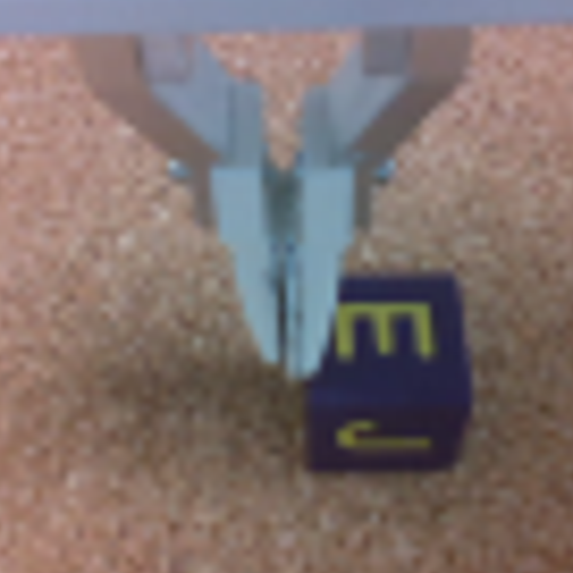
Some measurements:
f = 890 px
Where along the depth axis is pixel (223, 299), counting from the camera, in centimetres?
24.3 centimetres or so.
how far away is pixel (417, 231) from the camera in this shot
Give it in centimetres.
Roughly 25.7 centimetres from the viewpoint.
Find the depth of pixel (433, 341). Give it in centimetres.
Estimated at 19.3 centimetres.
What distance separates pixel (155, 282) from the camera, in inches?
About 9.7 inches from the camera.
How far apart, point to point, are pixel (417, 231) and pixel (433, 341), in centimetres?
That's roughly 7.0 centimetres.
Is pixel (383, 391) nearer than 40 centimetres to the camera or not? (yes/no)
yes
